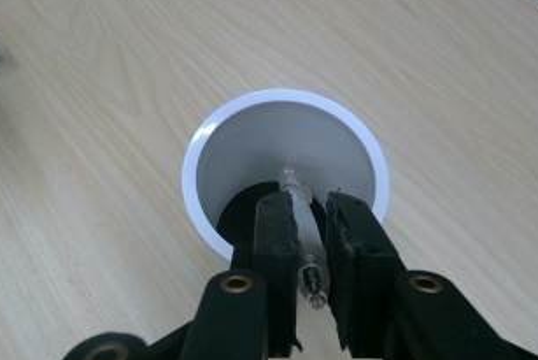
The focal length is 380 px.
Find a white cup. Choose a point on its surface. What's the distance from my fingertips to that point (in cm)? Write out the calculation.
Where the fingertips would meet: pixel (304, 220), depth ~ 11.2 cm
White cup: pixel (279, 129), depth ~ 19.4 cm
Forward = object depth - fingertip depth = 19.4 - 11.2 = 8.2 cm
Right of the fingertips ~ -0.6 cm
Down from the fingertips ~ -4.2 cm
Distance = sqrt(forward**2 + right**2 + down**2) = sqrt(8.2**2 + (-0.6)**2 + (-4.2)**2) = 9.2 cm
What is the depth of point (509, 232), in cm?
25.9
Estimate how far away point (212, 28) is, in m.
0.310
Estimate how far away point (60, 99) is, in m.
0.275
